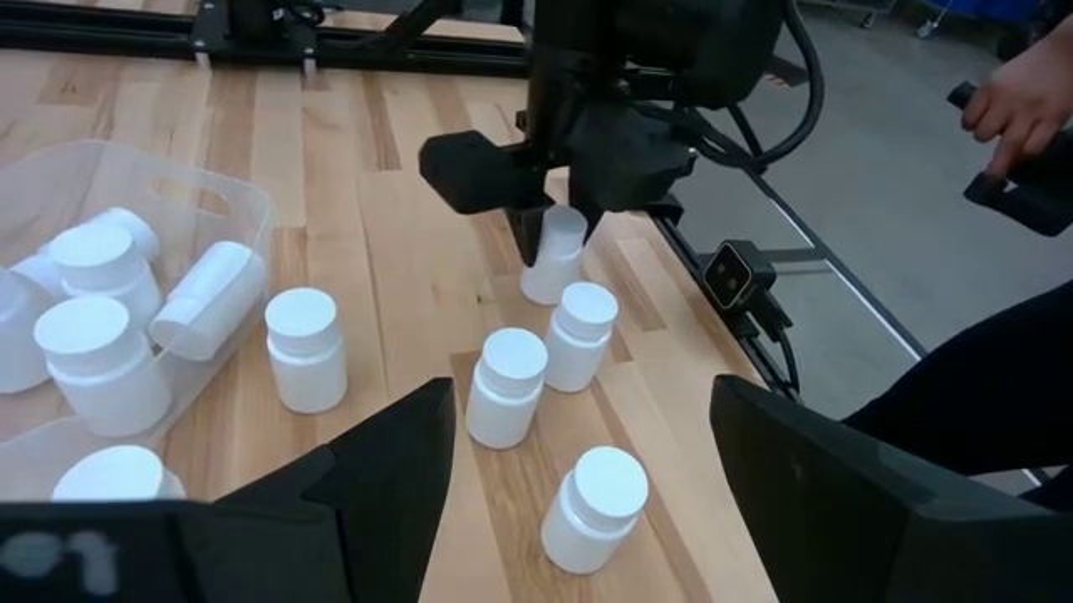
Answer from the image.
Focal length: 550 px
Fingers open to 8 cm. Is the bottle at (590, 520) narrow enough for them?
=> Yes
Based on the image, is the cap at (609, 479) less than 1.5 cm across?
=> No
